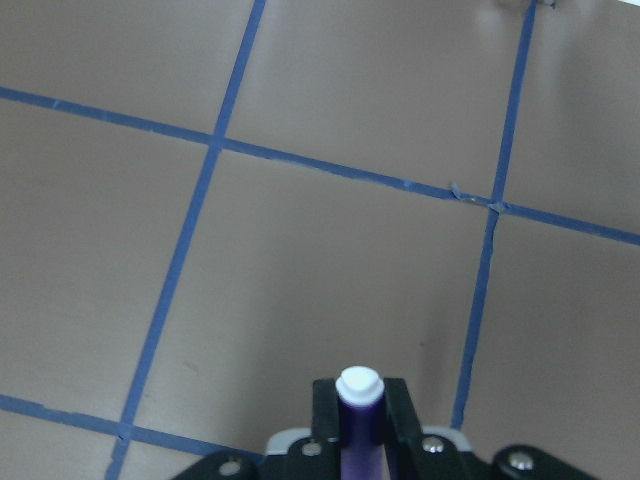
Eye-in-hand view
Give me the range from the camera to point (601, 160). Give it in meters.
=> Maybe 0.412 meters.
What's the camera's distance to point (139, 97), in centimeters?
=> Close to 39.9 centimeters.
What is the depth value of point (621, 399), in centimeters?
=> That's 36.9 centimeters.
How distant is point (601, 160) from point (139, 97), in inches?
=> 16.1 inches or so.
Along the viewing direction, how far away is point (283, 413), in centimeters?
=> The camera is 35.1 centimeters from point (283, 413).
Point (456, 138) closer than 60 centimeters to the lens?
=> Yes
